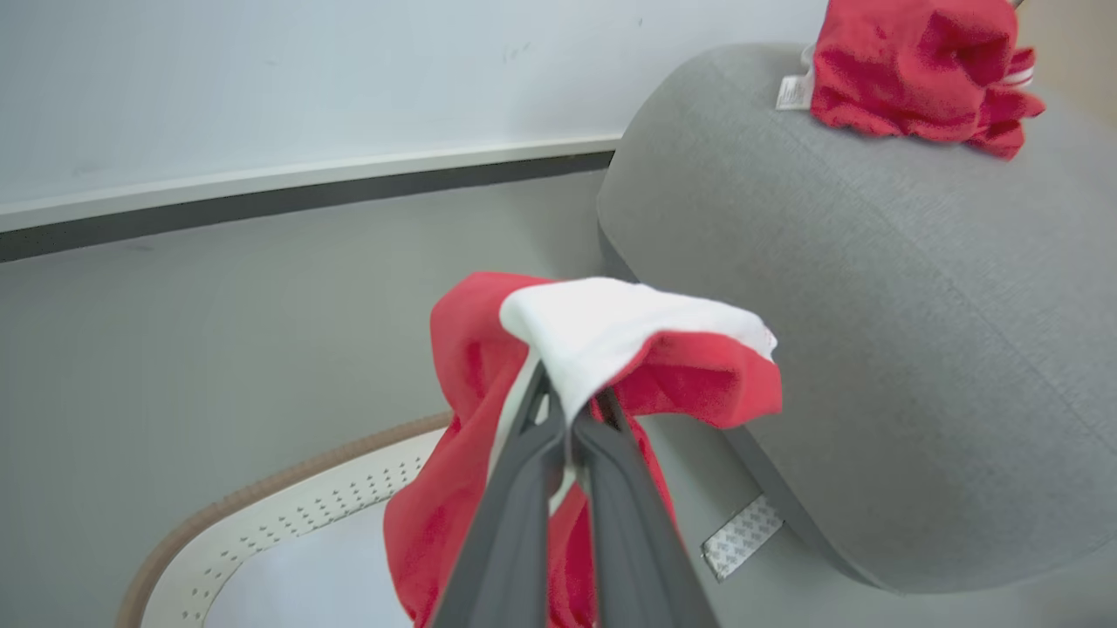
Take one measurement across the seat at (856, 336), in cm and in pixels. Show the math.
True size ≈ 40.4 cm
Opposite edges: (856, 133), (856, 579)
Apparent size = 579 − 133 = 446 px
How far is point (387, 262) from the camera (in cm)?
56.9
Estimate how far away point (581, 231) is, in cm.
70.8
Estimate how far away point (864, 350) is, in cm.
32.6
